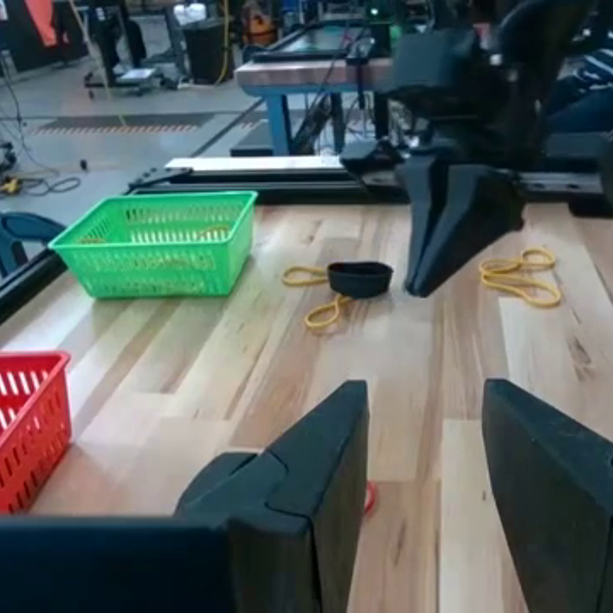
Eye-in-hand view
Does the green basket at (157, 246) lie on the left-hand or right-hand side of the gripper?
Left.
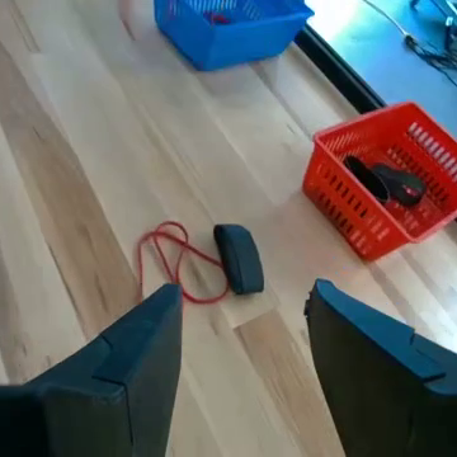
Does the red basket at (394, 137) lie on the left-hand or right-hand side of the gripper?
Right.
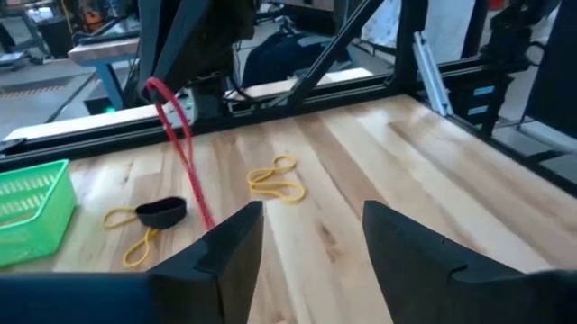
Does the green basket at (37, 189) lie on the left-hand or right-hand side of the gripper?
Left.
